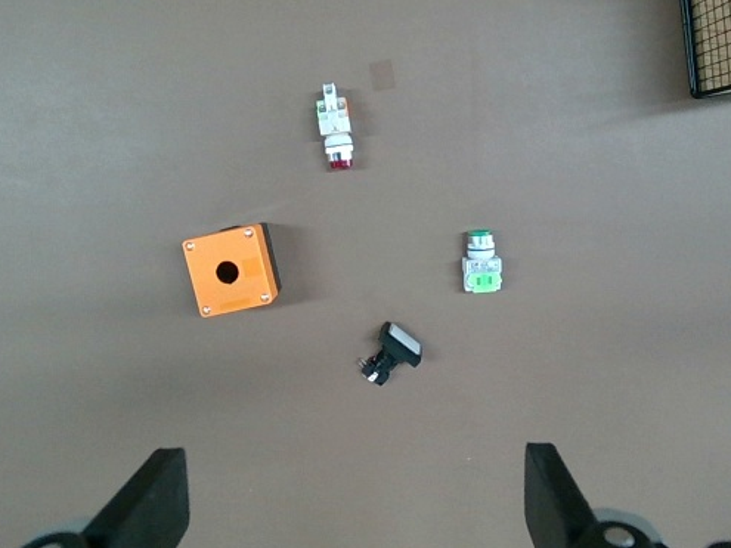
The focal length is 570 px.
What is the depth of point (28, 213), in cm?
59.4
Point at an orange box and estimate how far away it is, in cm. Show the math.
Location: (232, 265)
Endpoints: (191, 279), (273, 260)
Apparent span = √((273 - 191)² + (279 - 260)²) = 84 px
Actual span ≈ 7.9 cm
Distance from the camera = focal length · actual span / apparent span = 570 · 7.9 / 84 = 53.6 cm
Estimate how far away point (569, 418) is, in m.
0.646
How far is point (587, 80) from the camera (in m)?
0.605
